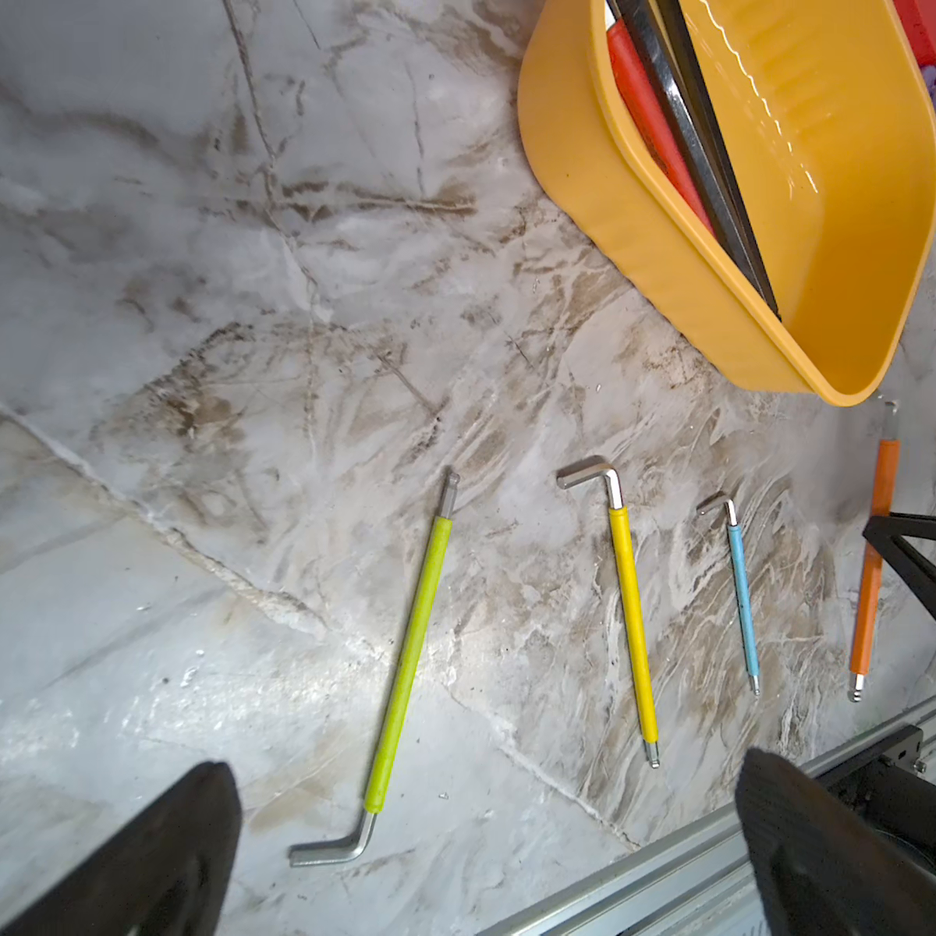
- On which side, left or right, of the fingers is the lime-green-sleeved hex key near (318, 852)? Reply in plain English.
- Confirmed: left.
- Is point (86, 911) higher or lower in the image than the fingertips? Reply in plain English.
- In the image, point (86, 911) appears lower than the fingertips.
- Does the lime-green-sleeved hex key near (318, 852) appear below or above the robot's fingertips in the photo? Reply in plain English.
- In the photo, the lime-green-sleeved hex key near (318, 852) is below the robot's fingertips.
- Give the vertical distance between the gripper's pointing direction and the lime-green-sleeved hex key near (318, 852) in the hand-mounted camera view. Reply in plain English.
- Jog 13.8 cm down.
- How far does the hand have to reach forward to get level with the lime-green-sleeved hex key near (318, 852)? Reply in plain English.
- The lime-green-sleeved hex key near (318, 852) is 6.9 cm ahead.
